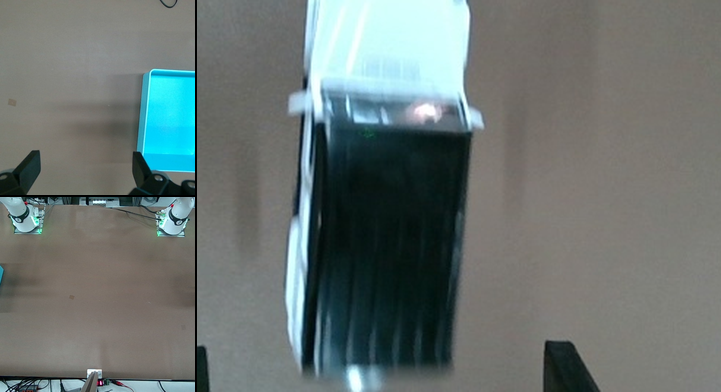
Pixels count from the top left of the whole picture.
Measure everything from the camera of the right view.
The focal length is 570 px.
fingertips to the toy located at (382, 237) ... 0 cm to the right, then 4 cm up, then 3 cm back
